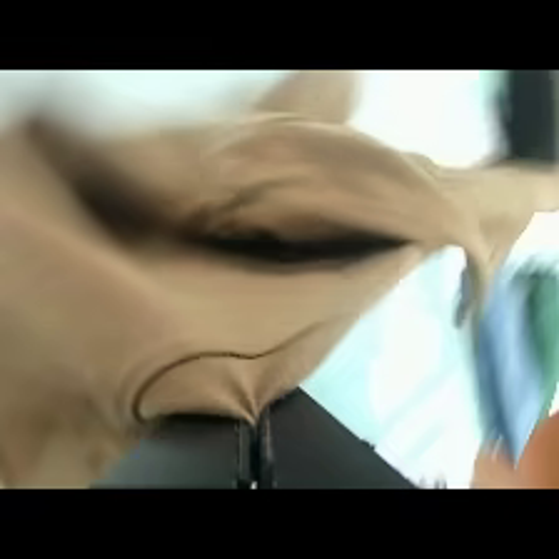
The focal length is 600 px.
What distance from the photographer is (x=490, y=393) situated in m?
0.996
